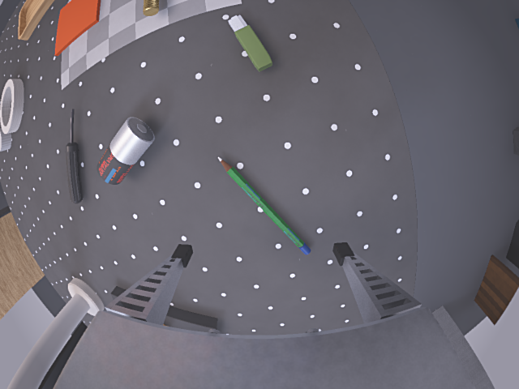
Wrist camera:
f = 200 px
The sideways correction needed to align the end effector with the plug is 1.0cm left.
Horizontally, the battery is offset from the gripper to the left.
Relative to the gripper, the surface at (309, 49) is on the right.
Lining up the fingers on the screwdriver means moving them 22.6cm left and 5.1cm up.
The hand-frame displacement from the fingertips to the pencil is 0.3cm right, 0.5cm up and 5.8cm forward.
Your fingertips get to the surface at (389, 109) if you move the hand 12.2cm right, 10.2cm up and 6.5cm forward.
